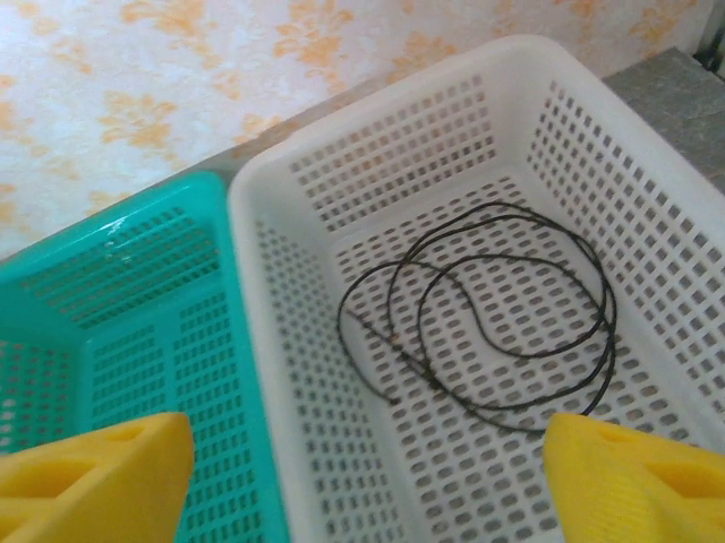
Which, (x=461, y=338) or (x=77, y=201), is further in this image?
(x=77, y=201)

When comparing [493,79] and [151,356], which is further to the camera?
[151,356]

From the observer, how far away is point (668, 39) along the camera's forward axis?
1.338 ft

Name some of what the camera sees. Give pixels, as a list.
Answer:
- coiled thin black wire (486, 328)

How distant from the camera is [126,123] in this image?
0.32m

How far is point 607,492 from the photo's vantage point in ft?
0.23

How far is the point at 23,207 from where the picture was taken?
0.35 m

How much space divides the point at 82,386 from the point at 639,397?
47.0 cm

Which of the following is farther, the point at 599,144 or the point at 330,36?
the point at 330,36

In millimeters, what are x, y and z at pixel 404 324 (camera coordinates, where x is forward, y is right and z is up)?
(353, 30, -45)

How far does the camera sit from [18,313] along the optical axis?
394 mm

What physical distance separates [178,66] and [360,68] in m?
0.13

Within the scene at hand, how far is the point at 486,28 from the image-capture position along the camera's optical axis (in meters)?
0.35

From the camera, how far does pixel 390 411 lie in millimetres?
323

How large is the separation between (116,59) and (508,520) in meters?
0.39

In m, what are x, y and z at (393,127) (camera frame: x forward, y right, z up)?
(0.350, 0.021, 0.111)

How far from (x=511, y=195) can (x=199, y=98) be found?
26.1 centimetres

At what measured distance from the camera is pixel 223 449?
13.88 inches
